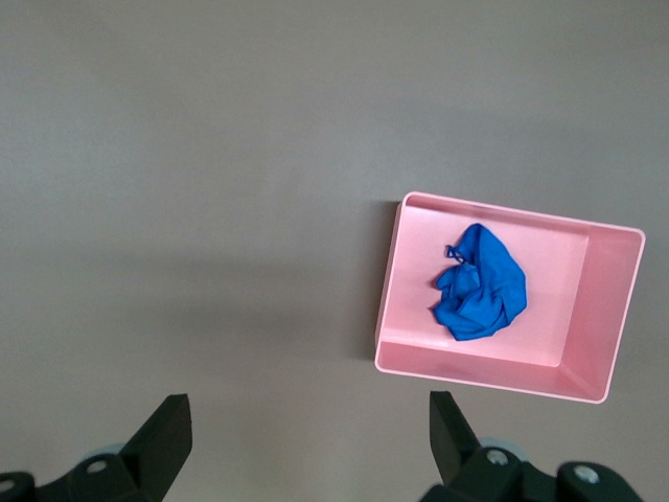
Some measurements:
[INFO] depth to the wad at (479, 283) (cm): 59.6
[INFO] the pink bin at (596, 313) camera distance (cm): 58.7
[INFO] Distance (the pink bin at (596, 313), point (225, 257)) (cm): 56.1
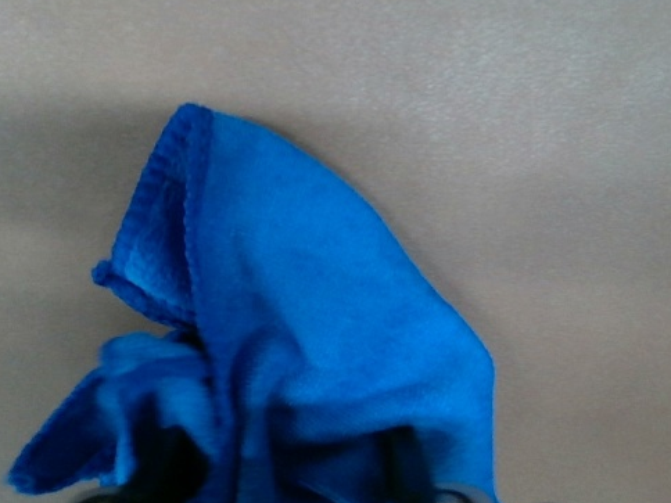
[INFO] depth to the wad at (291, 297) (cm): 13.4
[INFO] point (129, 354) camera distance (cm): 13.0
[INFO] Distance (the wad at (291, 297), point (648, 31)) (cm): 12.3
